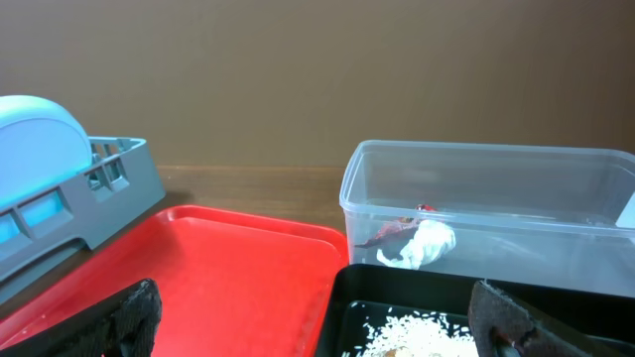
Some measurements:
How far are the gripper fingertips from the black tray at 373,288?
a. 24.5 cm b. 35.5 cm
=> a
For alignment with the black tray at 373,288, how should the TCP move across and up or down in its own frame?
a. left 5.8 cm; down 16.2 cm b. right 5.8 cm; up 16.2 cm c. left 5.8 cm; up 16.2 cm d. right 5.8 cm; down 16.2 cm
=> d
